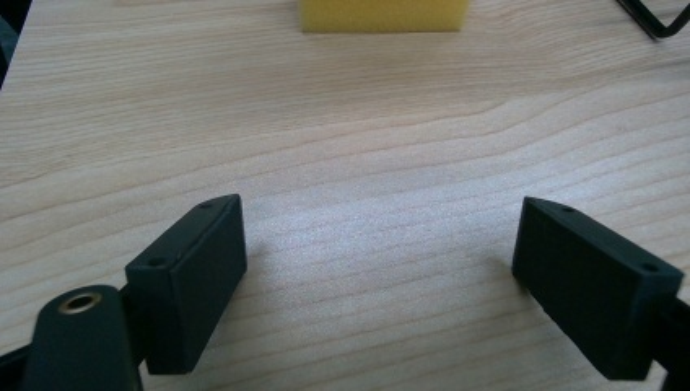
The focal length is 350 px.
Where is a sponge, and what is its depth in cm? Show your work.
Pixel: (383, 15)
Endpoints: (300, 17), (464, 17)
Span in pixels = 464 - 300 = 164 px
Actual span ≈ 6.9 cm
Distance from the camera = focal length × actual span / span in pixels = 350 × 6.9 / 164 = 14.7 cm
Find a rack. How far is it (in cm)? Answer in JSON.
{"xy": [656, 20], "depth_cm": 14.9}
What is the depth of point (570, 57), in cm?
14.6
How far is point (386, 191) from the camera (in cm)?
11.6
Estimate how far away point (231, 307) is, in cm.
9.9
